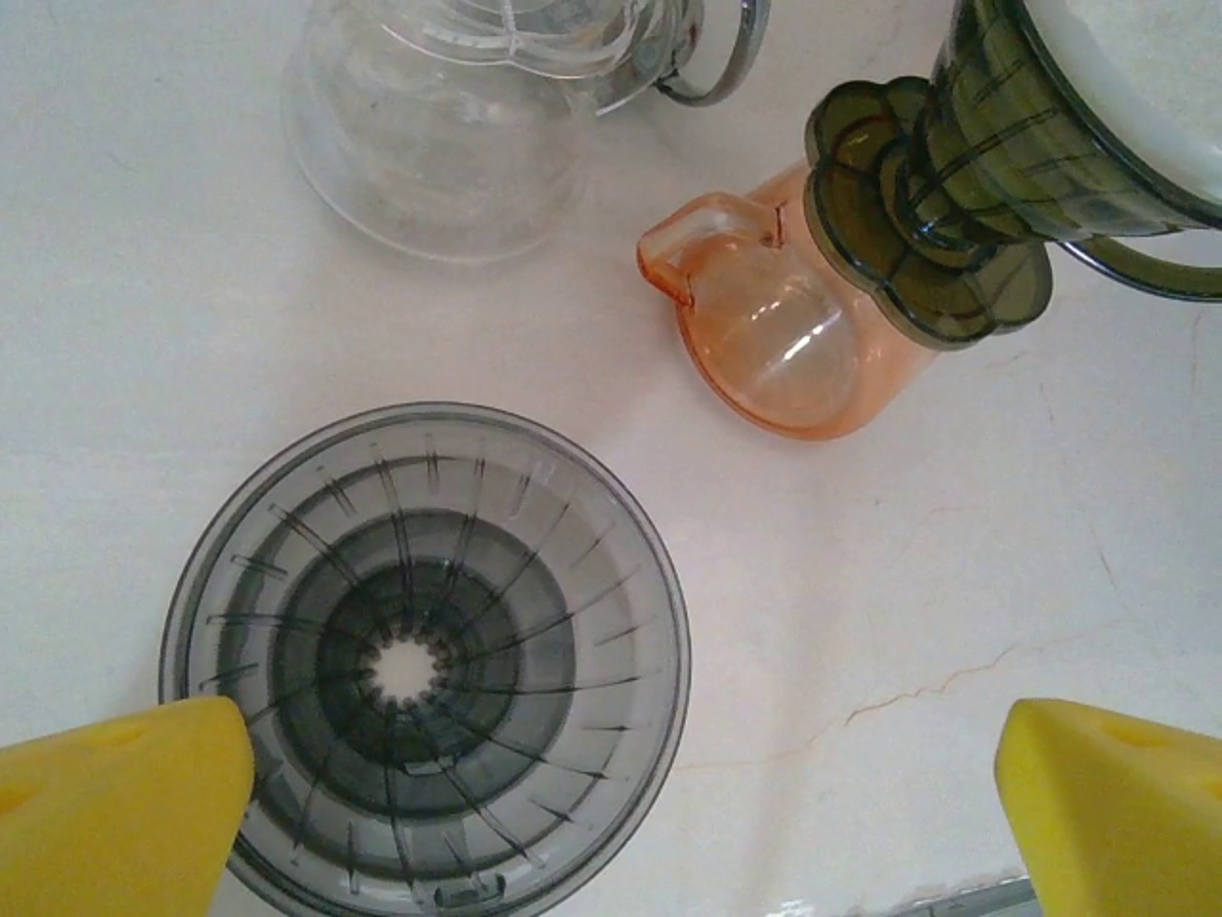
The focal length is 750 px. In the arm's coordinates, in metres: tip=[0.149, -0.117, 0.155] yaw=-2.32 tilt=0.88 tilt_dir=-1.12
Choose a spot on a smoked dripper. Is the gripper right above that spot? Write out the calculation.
Smoked dripper: at (422, 650)
Going straight down, the gripper lands at: (446, 736)
Offset right in the image ≈ -0.003 m
Offset up in the image ≈ 0.026 m
Image right, in the arm's axes = (cos(yaw), sin(yaw)) = (cos(-2.32), sin(-2.32)) = (-0.681, -0.732)
Image up, in the arm's axes = (-sin(yaw), cos(yaw)) = (0.732, -0.681)
Move = offset right × image right + offset up × image up = -0.003 × (-0.681, -0.732) + 0.026 × (0.732, -0.681) = (0.021, -0.016) m
New position = tip + move = (0.149, -0.117) + (0.021, -0.016) = (0.170, -0.133) m
Distance to move = √(0.021² + (-0.016)²) = 0.026 m
Lined up (within 0.02 m)? 0.026 ≥ 0.02, so no
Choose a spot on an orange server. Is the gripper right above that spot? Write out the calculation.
Orange server: at (785, 354)
Going straight down, the gripper lands at: (446, 736)
Offset right in the image ≈ 0.115 m
Offset up in the image ≈ 0.132 m
Image right, in the arm's axes = (cos(yaw), sin(yaw)) = (cos(-2.32), sin(-2.32)) = (-0.681, -0.732)
Image up, in the arm's axes = (-sin(yaw), cos(yaw)) = (0.732, -0.681)
Move = offset right × image right + offset up × image up = 0.115 × (-0.681, -0.732) + 0.132 × (0.732, -0.681) = (0.018, -0.174) m
New position = tip + move = (0.149, -0.117) + (0.018, -0.174) = (0.167, -0.291) m
Distance to move = √(0.018² + (-0.174)²) = 0.175 m
Lined up (within 0.02 m)? 0.175 ≥ 0.02, so no
